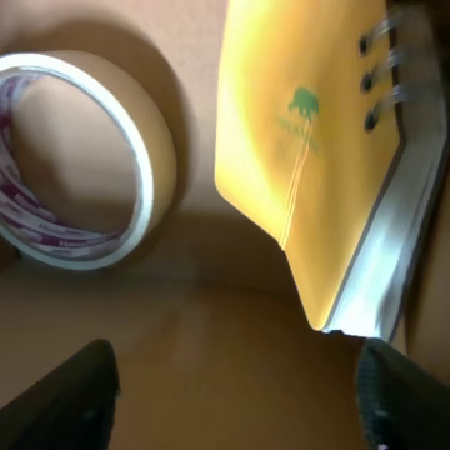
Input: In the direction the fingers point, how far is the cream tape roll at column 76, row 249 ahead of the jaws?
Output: ~92 millimeters.
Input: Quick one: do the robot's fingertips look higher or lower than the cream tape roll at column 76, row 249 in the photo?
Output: Lower.
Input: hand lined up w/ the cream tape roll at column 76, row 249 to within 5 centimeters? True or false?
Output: False.
